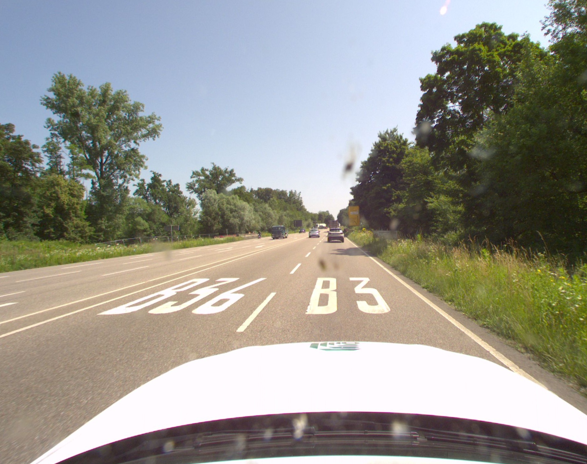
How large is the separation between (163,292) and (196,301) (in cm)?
168

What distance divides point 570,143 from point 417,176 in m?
28.6

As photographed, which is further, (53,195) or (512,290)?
(53,195)

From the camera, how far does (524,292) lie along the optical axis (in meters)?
4.35

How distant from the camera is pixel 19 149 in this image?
3739cm

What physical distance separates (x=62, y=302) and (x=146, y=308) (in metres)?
2.56

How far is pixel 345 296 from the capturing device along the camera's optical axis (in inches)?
267

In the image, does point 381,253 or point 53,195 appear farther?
point 53,195

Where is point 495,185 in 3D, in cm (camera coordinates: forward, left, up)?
(1477, -1063, 239)

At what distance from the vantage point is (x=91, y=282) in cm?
1128

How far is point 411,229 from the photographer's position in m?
42.6

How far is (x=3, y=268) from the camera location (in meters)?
21.1

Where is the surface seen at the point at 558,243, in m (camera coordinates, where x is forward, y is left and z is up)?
(13.12, -12.69, -0.54)

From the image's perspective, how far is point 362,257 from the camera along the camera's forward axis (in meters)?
15.3

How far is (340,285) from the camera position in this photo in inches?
319

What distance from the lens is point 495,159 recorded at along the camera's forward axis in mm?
13043

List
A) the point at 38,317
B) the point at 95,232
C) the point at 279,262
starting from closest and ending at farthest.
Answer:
1. the point at 38,317
2. the point at 279,262
3. the point at 95,232

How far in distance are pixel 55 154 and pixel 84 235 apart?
16418 millimetres

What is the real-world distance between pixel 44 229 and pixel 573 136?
223 feet

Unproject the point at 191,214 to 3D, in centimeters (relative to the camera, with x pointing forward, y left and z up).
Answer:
(6792, 2087, 364)

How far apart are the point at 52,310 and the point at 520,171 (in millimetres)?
16173

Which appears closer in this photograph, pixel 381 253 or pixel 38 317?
pixel 38 317

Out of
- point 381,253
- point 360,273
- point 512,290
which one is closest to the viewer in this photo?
point 512,290
